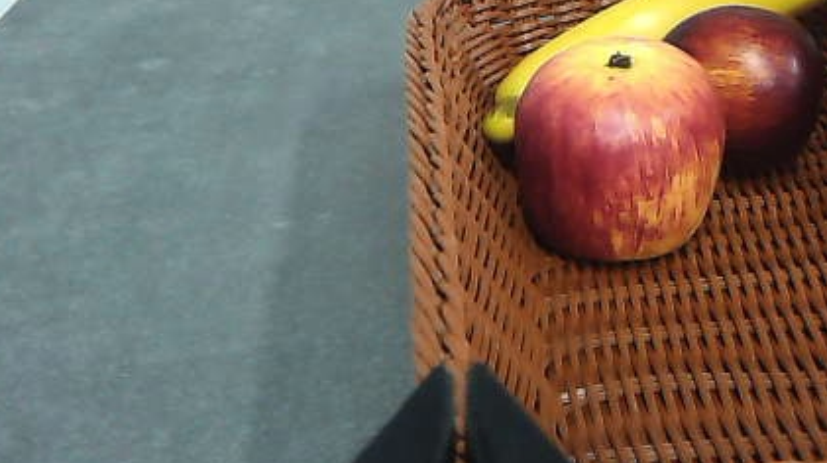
Query: If the red apple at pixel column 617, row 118 were slid straight up to the top edge of the photo, would it still be in the left half?
Result: no
Query: Which side should I shove the red apple from, right or left, so it slides out of the frame across the closer side edge?
Result: left
